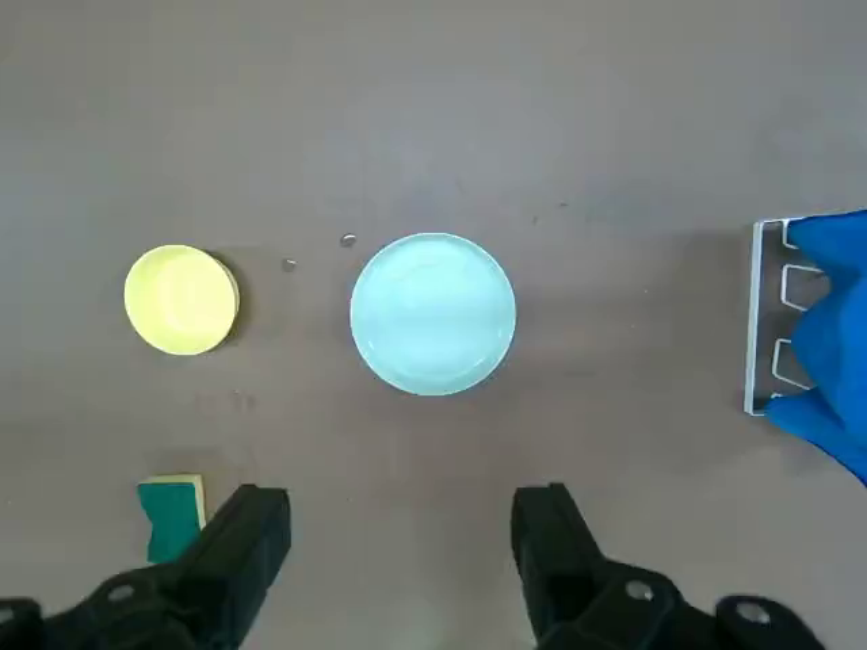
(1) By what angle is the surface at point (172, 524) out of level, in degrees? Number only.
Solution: 0
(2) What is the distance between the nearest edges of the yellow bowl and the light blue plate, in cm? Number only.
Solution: 11.7
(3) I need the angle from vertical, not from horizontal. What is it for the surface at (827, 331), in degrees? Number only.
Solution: 4
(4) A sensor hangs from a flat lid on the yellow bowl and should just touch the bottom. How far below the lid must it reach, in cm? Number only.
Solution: 3.7
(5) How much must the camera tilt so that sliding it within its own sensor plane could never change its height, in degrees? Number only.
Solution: 11
